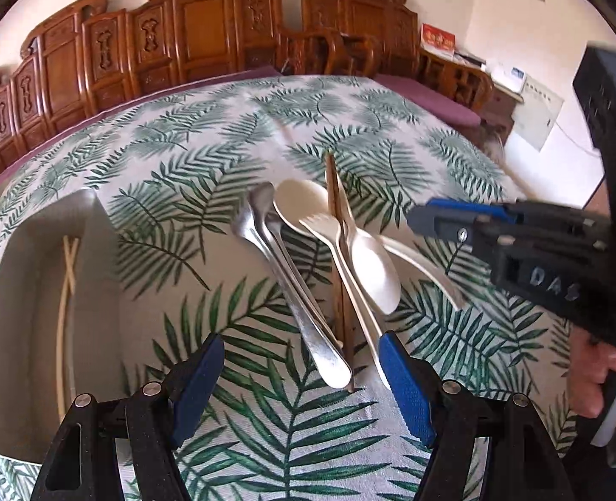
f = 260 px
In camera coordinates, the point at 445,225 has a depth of 124 mm.
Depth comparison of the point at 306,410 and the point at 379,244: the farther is the point at 379,244.
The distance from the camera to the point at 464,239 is 111 mm.
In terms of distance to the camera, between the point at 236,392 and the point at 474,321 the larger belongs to the point at 474,321.
